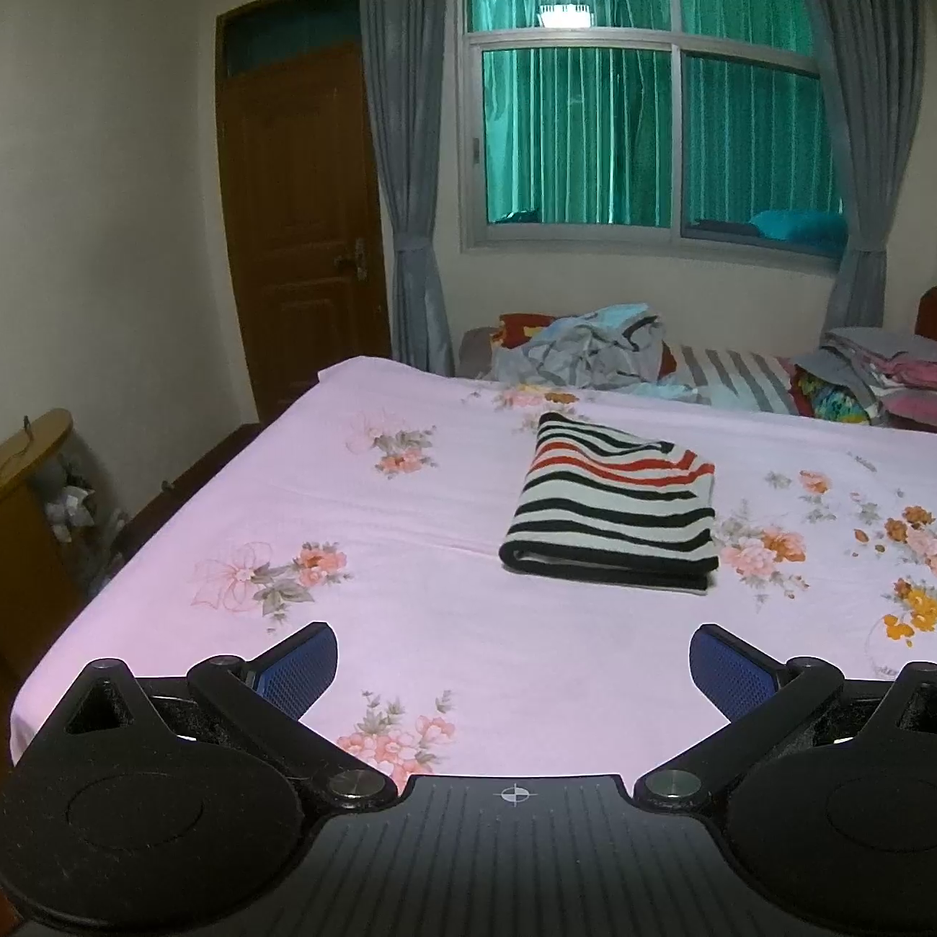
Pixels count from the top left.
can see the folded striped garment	yes
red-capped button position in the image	not in this picture
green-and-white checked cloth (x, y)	not in this picture
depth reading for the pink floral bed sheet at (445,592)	55.1cm
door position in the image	(300,231)
